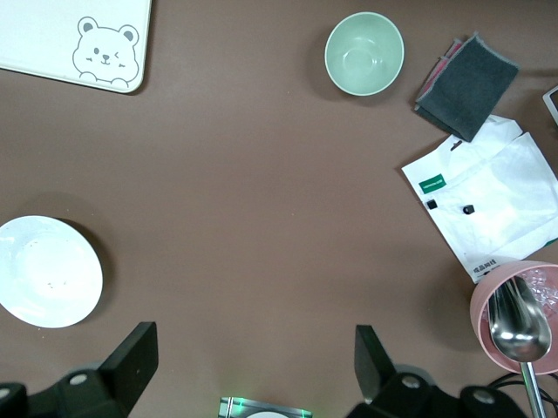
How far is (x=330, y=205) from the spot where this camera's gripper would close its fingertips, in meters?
0.465

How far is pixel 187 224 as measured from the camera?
2.073 feet

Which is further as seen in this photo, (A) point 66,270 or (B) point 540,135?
(A) point 66,270

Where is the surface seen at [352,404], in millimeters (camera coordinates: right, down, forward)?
(149, 405, 697)

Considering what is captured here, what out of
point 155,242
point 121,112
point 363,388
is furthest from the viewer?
point 155,242

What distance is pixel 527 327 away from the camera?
56.8 centimetres

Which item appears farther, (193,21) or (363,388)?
(193,21)

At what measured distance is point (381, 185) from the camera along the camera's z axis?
60.2 centimetres

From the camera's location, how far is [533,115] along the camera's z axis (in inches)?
22.31

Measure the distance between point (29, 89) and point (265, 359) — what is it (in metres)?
0.670

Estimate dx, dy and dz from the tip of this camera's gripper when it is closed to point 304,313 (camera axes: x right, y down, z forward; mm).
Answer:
(57, 141, 495)

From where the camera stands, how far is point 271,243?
2.076ft

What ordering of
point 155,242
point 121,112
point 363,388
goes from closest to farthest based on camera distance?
point 363,388, point 121,112, point 155,242

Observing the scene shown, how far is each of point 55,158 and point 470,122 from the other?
737 millimetres

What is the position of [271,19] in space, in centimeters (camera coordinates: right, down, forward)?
(-1.6, -31.6, 55.3)

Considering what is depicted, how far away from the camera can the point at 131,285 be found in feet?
2.177

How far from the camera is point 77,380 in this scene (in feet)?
0.342

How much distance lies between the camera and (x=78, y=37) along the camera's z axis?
1.869 ft

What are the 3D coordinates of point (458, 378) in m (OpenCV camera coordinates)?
(0.357, 0.339, 0.674)

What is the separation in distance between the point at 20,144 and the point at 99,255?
24.7cm

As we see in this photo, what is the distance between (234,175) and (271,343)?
0.343m

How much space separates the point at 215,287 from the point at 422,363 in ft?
1.441

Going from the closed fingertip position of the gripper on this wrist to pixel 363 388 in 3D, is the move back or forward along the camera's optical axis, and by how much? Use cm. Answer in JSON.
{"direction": "back", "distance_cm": 3.0}

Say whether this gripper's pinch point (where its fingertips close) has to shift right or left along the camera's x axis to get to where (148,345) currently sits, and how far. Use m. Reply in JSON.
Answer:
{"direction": "left", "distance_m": 0.045}

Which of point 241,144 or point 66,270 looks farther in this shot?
point 66,270

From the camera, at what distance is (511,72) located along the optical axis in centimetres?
54.5

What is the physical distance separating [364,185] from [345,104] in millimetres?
146
